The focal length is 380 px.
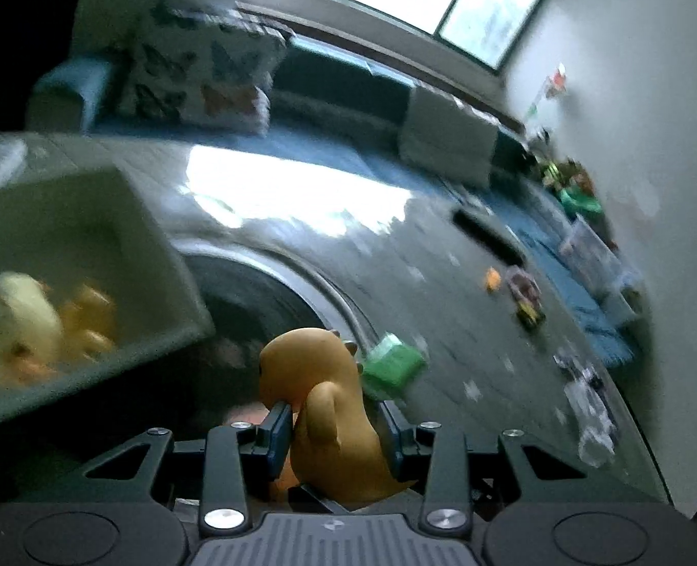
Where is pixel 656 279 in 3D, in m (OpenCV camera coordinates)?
(1.591, -0.068, 1.508)

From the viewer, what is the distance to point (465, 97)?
7.454 feet

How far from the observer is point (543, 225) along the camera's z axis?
1985mm

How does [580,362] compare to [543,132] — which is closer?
[580,362]

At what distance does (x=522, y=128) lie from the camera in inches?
92.32

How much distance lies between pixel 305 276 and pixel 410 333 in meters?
0.121

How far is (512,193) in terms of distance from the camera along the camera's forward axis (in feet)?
7.168

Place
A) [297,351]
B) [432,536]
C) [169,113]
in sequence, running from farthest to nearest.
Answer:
1. [169,113]
2. [297,351]
3. [432,536]

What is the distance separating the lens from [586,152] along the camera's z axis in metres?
1.917

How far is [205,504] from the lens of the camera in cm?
5.9

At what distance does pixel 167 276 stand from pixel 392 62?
227.6 cm

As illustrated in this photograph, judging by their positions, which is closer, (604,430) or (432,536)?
(432,536)

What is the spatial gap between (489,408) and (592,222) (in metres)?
1.953

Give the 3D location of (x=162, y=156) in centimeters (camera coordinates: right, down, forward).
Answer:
(-24.2, -17.3, 44.4)

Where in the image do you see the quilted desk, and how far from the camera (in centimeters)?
(461, 316), 44.6 centimeters

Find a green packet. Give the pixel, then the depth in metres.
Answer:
(392, 370), 0.297 metres

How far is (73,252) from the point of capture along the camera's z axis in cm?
26.9

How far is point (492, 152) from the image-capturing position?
1964mm

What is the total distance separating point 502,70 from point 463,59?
0.419m

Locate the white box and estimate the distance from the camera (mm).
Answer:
[164,270], 230 mm

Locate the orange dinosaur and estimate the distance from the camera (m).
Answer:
[320, 409], 0.135 m
